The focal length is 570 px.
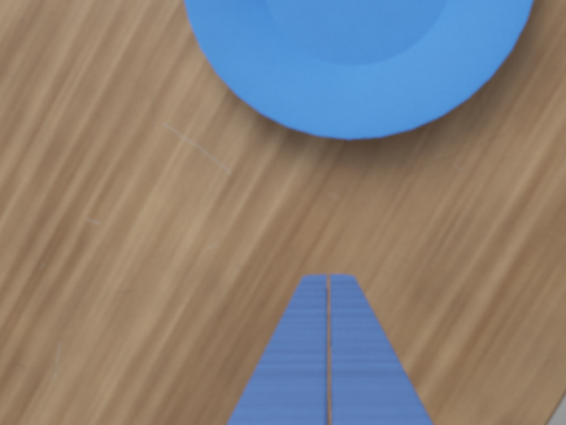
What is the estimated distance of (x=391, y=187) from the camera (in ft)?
0.760

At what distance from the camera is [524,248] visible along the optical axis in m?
0.222

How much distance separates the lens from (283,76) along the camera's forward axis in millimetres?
229

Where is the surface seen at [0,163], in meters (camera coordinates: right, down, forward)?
(-0.125, -0.022, 0.264)

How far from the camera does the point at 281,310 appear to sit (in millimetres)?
241

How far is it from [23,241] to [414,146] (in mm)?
176

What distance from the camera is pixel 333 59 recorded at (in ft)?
0.760

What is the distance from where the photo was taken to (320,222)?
237mm

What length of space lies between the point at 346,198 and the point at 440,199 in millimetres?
39

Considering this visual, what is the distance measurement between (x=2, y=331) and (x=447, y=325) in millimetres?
196

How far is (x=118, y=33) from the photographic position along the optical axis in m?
0.253

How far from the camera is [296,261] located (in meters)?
0.239

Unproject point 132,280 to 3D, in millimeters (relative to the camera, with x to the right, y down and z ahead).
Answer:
(-65, 30, 253)
